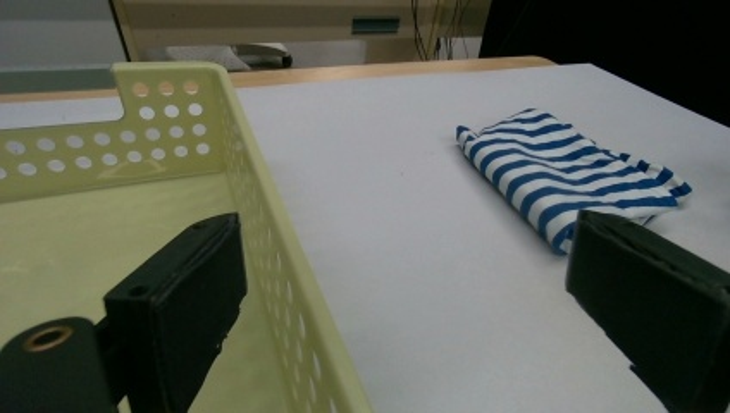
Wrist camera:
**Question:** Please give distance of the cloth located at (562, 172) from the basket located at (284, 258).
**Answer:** ~0.262 m

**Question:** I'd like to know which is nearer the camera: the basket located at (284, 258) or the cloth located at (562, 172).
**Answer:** The basket

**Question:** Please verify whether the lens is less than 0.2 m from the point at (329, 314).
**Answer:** Yes

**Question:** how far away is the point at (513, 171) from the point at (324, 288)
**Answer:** ~0.177 m

